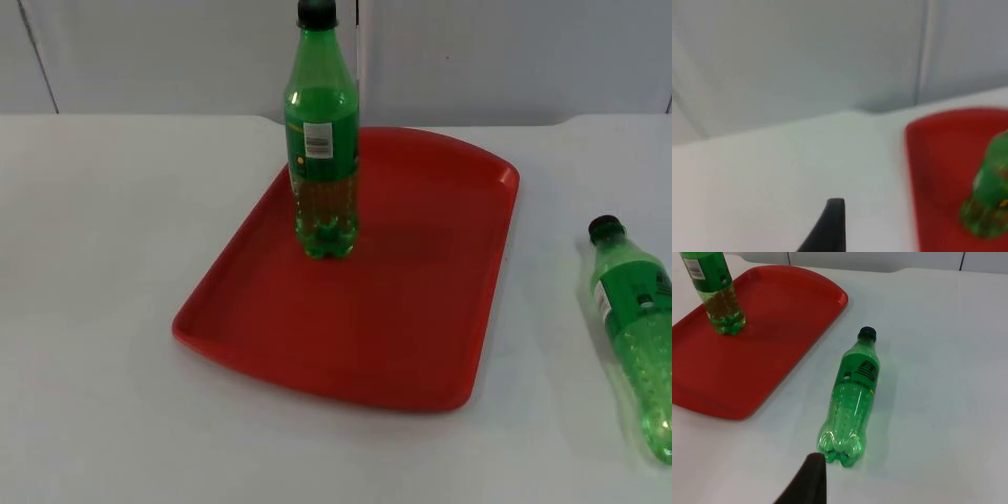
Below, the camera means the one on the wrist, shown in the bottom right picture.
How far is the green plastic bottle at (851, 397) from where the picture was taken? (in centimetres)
About 43 centimetres.
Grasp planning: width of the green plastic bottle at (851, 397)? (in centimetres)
About 6 centimetres.
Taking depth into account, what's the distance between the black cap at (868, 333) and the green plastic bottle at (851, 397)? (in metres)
About 0.15 metres.
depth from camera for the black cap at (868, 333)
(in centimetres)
About 53 centimetres.
